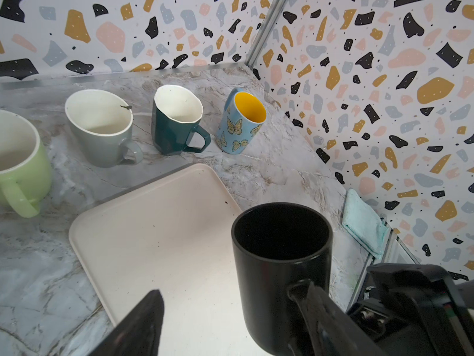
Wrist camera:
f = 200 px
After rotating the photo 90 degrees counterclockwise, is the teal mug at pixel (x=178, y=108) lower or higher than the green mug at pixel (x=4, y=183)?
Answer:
higher
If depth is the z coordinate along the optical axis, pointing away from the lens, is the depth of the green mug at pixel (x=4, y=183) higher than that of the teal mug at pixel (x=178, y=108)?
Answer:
no
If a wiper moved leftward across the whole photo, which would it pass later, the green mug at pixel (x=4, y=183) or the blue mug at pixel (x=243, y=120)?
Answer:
the green mug
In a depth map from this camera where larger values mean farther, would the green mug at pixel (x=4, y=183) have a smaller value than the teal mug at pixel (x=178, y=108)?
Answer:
yes
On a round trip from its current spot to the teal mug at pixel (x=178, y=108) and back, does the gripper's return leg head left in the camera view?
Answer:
no
